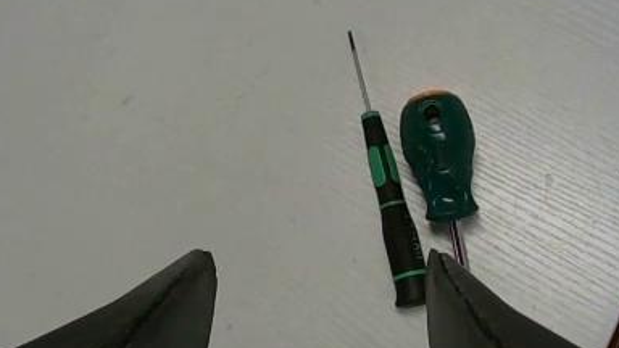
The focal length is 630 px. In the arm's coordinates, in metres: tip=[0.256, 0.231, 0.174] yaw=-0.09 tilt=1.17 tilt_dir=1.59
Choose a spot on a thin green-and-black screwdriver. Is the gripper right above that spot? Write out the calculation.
Thin green-and-black screwdriver: pixel (400, 236)
Spot straight below the gripper: (410, 321)
Offset right in the image ≈ -0.001 m
Offset up in the image ≈ 0.038 m
Image right, in the arm's axes = (cos(yaw), sin(yaw)) = (cos(-0.09), sin(-0.09)) = (0.996, -0.090)
Image up, in the arm's axes = (-sin(yaw), cos(yaw)) = (0.090, 0.996)
Move = offset right × image right + offset up × image up = -0.001 × (0.996, -0.090) + 0.038 × (0.090, 0.996) = (0.002, 0.038) m
Target = tip + move = (0.256, 0.231) + (0.002, 0.038) = (0.258, 0.269) m
Length of the move = √(0.002² + 0.038²) = 0.038 m
Lined up (within 0.02 m)? 0.038 ≥ 0.02, so no
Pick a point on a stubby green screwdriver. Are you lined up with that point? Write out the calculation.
Stubby green screwdriver: pixel (436, 128)
Spot straight below the gripper: (410, 321)
Offset right in the image ≈ 0.018 m
Offset up in the image ≈ 0.083 m
Image right, in the arm's axes = (cos(yaw), sin(yaw)) = (cos(-0.09), sin(-0.09)) = (0.996, -0.090)
Image up, in the arm's axes = (-sin(yaw), cos(yaw)) = (0.090, 0.996)
Move = offset right × image right + offset up × image up = 0.018 × (0.996, -0.090) + 0.083 × (0.090, 0.996) = (0.025, 0.081) m
Target = tip + move = (0.256, 0.231) + (0.025, 0.081) = (0.281, 0.312) m
Length of the move = √(0.025² + 0.081²) = 0.085 m
Lined up (within 0.02 m)? 0.085 ≥ 0.02, so no
